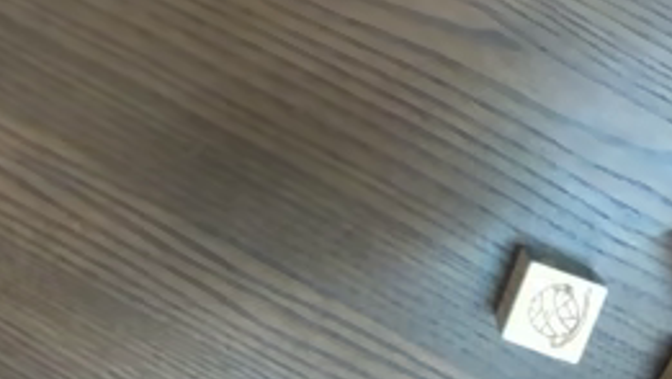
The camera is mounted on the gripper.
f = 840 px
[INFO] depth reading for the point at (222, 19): 32 centimeters.
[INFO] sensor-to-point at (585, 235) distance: 32 centimeters.
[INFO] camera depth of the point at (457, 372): 33 centimeters.
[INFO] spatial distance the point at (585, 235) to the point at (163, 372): 18 centimeters.
